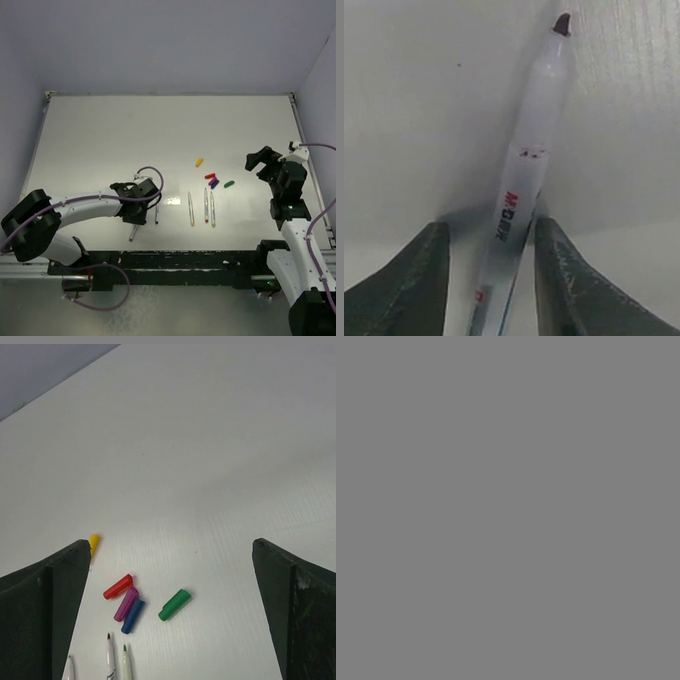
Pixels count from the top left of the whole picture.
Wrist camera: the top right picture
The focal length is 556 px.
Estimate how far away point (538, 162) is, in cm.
13.6
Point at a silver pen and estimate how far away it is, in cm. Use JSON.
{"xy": [537, 111], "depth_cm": 12.8}
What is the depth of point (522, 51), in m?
0.12
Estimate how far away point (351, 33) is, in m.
0.12
